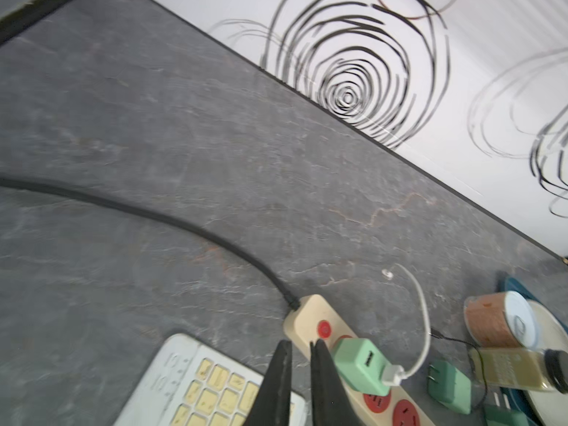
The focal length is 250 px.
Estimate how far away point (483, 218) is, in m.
0.541
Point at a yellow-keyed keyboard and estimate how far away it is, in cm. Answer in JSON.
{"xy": [195, 385], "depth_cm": 21.1}
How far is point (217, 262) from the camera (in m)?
0.260
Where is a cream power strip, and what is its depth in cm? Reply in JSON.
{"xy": [316, 322], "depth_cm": 25.3}
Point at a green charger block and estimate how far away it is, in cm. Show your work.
Position in the image: (448, 383)
Opposite edges: (440, 402), (461, 372)
Size in the image = sqrt((461 - 440)^2 + (402 - 372)^2) = 37 px
Actual size ≈ 4.7 cm
Depth = focal length * actual size / size in the image = 250 * 4.7 / 37 = 31.8 cm
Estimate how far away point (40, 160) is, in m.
0.225
